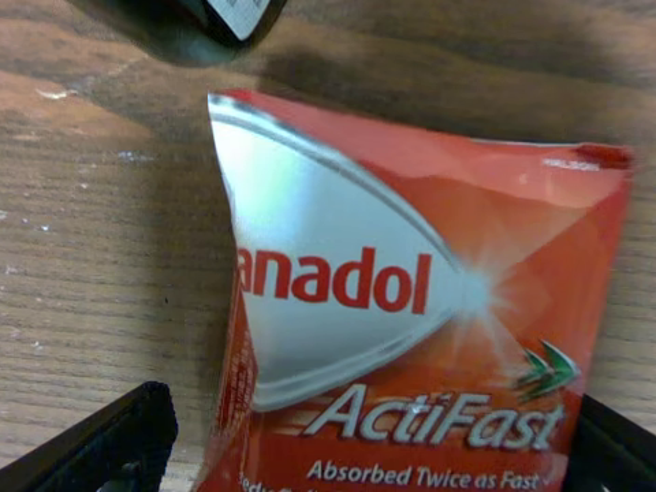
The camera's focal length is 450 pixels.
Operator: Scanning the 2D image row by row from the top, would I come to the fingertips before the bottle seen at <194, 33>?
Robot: no
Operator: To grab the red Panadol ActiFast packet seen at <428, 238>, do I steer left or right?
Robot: right
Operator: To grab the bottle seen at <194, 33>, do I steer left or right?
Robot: left
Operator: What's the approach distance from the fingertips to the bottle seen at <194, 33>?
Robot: 4.1 cm
